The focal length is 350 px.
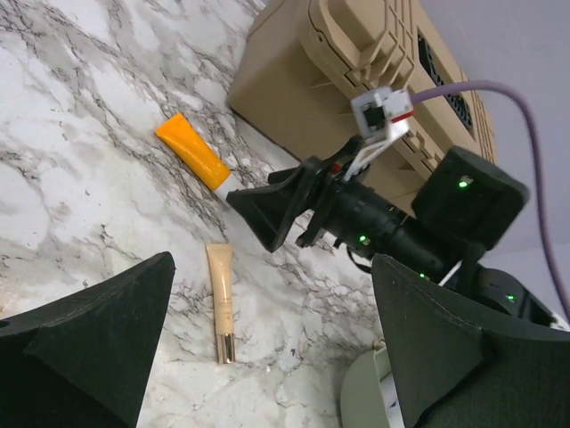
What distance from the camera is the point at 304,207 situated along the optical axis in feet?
0.988

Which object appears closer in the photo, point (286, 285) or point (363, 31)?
point (363, 31)

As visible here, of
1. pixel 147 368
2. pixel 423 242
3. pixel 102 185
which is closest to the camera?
pixel 147 368

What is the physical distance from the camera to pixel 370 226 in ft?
1.004

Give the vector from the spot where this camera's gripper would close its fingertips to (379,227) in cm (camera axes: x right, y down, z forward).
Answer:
(8.7, -1.1, 15.5)

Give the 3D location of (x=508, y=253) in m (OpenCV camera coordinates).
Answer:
(0.616, 0.099, 0.968)

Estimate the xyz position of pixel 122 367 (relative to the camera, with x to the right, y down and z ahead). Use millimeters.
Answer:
(-50, 45, 104)

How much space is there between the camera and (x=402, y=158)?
483mm

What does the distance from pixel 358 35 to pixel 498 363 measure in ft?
1.144

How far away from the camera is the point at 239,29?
53.2cm

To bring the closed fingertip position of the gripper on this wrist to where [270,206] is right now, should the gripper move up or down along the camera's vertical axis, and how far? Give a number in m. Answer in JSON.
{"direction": "up", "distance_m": 0.030}

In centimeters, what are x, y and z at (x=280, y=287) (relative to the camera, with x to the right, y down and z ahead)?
(-1.0, 8.9, 45.3)

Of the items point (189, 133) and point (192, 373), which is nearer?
point (192, 373)

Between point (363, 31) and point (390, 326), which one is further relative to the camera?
point (363, 31)

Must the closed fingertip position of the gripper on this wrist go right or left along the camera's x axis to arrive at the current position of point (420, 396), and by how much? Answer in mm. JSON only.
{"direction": "right", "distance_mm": 44}

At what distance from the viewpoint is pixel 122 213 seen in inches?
13.09

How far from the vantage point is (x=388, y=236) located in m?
0.302

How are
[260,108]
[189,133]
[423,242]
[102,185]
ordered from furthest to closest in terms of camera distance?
[260,108] → [189,133] → [102,185] → [423,242]

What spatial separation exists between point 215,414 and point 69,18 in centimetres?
42.2

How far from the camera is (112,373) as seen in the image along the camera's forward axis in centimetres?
9.8

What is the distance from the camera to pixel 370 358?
1.356 ft

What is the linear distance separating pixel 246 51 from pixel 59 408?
1.639ft

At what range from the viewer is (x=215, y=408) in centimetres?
34.7

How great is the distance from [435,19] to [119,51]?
479 mm

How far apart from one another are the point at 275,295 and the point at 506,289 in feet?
0.842

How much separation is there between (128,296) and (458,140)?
17.86 inches

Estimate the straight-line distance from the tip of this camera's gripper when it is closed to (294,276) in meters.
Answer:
0.333
